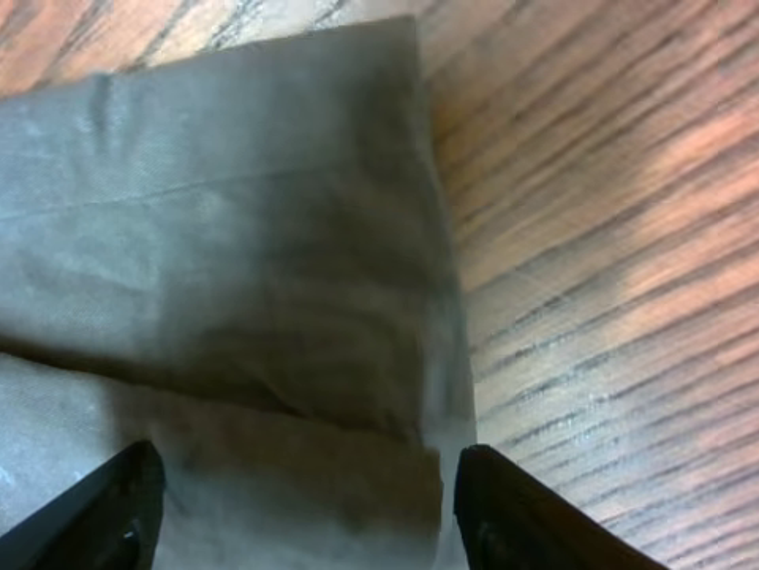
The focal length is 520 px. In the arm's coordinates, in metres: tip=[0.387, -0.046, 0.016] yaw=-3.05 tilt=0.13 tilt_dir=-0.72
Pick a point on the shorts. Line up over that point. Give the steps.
Shorts: at (203, 285)
Going straight down, the gripper lands at: (314, 423)
Offset right in the picture ~ -0.025 m
Offset up in the picture ~ 0.028 m
Picture right, in the arm's axes = (cos(yaw), sin(yaw)) = (cos(-3.05), sin(-3.05)) = (-0.996, -0.091)
Picture up, in the arm's axes = (-sin(yaw), cos(yaw)) = (0.091, -0.996)
Move = offset right * picture right + offset up * picture up = -0.025 * (-0.996, -0.091) + 0.028 * (0.091, -0.996) = (0.027, -0.026) m
Target = tip + move = (0.387, -0.046) + (0.027, -0.026) = (0.414, -0.072) m
Length of the move = sqrt(0.027**2 + (-0.026)**2) = 0.037 m
Lined up before moving (within 0.02 m)? 0.037 >= 0.02, so no
